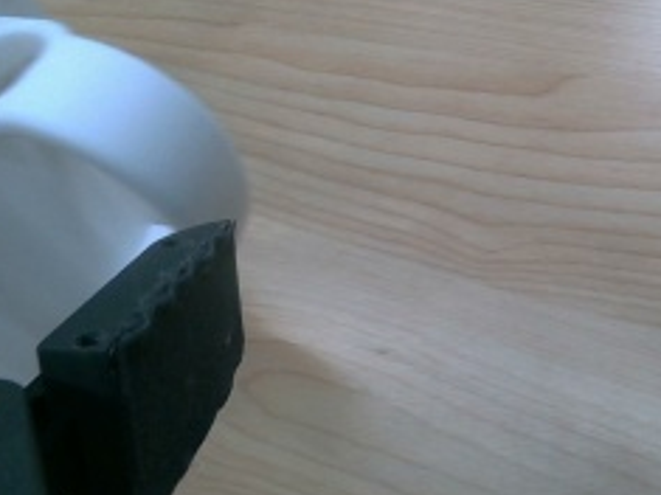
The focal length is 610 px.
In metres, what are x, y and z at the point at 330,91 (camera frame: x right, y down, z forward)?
(0.001, -0.055, 0.217)

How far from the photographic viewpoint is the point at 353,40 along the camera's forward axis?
229mm

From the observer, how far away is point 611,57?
19.4cm

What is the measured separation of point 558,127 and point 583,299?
2.40 inches

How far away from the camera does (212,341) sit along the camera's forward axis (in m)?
0.088

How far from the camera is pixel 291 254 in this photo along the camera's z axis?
0.595 ft

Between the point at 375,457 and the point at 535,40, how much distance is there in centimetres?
15.0

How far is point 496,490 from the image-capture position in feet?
0.435

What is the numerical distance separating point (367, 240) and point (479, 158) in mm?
44

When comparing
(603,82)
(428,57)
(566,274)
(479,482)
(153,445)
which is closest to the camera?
(153,445)

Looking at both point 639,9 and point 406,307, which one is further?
point 639,9

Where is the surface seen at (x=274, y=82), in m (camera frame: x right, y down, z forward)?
(-0.020, -0.060, 0.226)

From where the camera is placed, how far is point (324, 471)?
145mm

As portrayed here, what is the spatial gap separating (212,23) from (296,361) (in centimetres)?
15.8

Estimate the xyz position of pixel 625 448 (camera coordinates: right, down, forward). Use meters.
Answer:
(0.065, 0.045, 0.129)

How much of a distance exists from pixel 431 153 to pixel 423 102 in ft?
0.076

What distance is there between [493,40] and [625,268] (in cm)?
10.2

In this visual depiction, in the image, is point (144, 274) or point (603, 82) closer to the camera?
point (144, 274)

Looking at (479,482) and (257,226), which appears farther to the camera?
(257,226)

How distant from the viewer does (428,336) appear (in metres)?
0.156

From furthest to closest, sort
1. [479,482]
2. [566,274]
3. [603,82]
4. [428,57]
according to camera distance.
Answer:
[428,57], [603,82], [566,274], [479,482]

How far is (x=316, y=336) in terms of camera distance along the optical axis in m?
0.165

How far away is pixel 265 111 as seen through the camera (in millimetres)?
219
